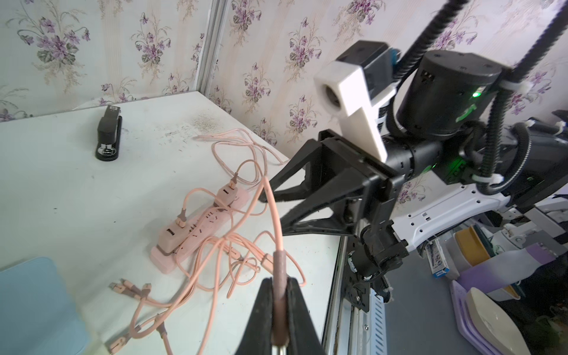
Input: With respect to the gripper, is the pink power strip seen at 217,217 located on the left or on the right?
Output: left
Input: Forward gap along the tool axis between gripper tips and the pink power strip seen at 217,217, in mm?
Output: 265
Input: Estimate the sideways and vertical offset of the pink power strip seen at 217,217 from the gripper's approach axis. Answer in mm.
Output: left by 128, down by 169
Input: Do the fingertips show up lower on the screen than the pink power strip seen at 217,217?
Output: yes
